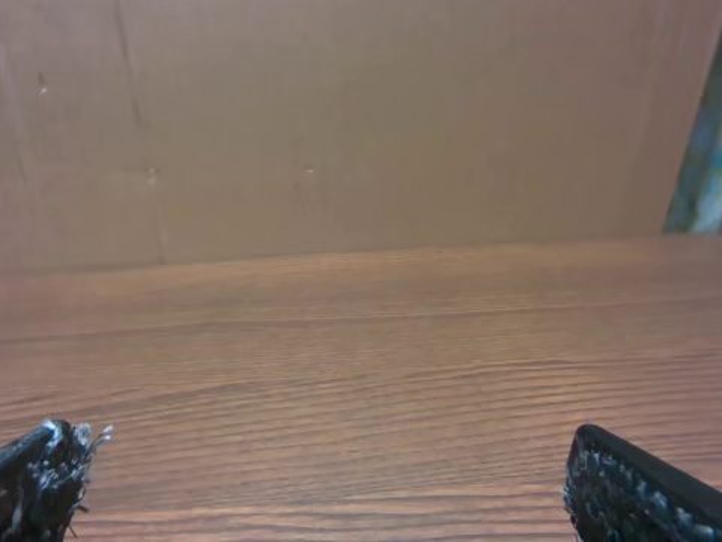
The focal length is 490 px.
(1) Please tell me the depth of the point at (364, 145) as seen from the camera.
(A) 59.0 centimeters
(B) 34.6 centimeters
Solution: (A)
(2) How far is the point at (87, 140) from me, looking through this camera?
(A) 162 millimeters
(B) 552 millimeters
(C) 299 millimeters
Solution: (B)
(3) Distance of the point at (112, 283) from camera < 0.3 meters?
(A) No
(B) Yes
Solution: (A)
